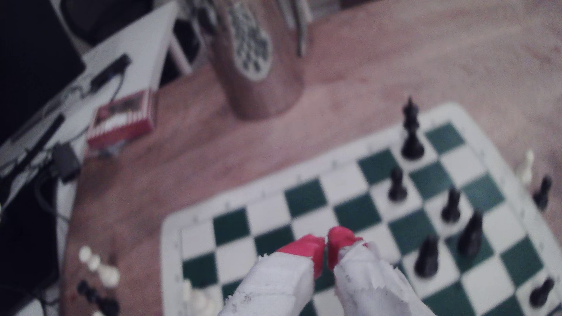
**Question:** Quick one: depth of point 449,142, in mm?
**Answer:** Seen from the camera, point 449,142 lies at a depth of 324 mm.

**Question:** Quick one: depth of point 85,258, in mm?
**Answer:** Seen from the camera, point 85,258 lies at a depth of 277 mm.

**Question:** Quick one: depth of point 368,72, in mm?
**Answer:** Seen from the camera, point 368,72 lies at a depth of 435 mm.

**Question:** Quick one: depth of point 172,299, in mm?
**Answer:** Seen from the camera, point 172,299 lies at a depth of 288 mm.

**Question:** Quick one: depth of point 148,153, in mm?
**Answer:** Seen from the camera, point 148,153 lies at a depth of 440 mm.

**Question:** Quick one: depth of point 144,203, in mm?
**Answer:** Seen from the camera, point 144,203 lies at a depth of 380 mm.

